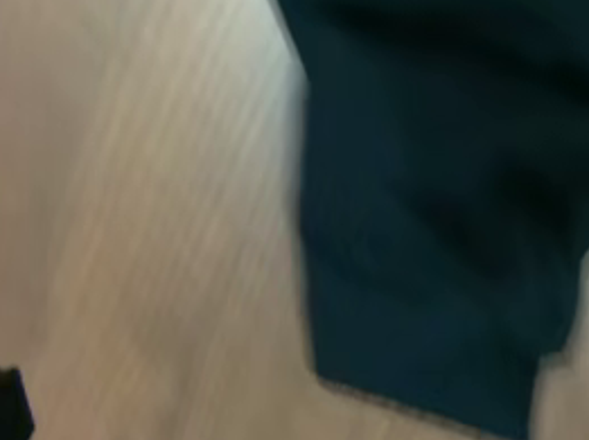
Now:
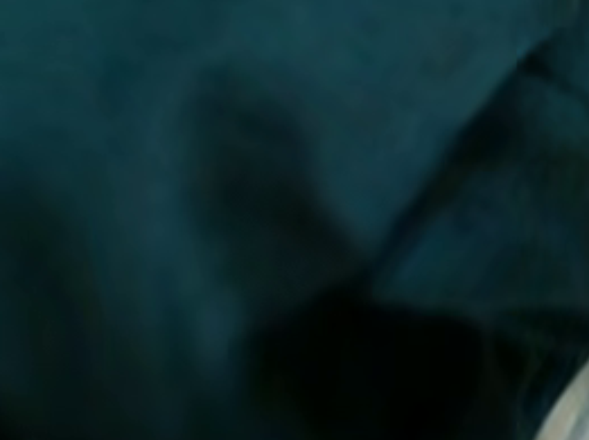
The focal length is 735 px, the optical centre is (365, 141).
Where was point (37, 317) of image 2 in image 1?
[346, 238]
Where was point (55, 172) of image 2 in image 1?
[361, 172]
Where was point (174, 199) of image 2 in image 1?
[425, 183]
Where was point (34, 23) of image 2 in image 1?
[357, 105]
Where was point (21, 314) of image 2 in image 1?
[337, 237]
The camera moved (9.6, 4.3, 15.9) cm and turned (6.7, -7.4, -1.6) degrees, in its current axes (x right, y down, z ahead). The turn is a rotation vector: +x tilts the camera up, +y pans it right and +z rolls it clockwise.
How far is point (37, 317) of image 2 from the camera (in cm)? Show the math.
In image 1: (346, 238)
Lens distortion: small
Without the rotation = (346, 238) rotated by (-6.7, 7.4, 1.6) degrees = (438, 329)
Disparity in x = 438 − 37 = 401 px
Pixels from centre = 438 − 365 = 73 px
Depth = (focal length × move right − pixels from centre × move ahead) / disparity = (735 × 9.6 − 73 × 15.9) / 401 = (7056 − 1160.7) / 401 = 5895.3 / 401 = 14.7 cm
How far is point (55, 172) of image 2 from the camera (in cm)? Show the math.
In image 1: (361, 172)
Lens distortion: small
Without the rotation = (361, 172) rotated by (-6.7, 7.4, 1.6) degrees = (455, 261)
Disparity in x = 455 − 55 = 400 px
Pixels from centre = 455 − 365 = 90 px
Depth = (focal length × move right − pixels from centre × move ahead) / disparity = (735 × 9.6 − 90 × 15.9) / 400 = (7056 − 1431) / 400 = 5625 / 400 = 14.1 cm
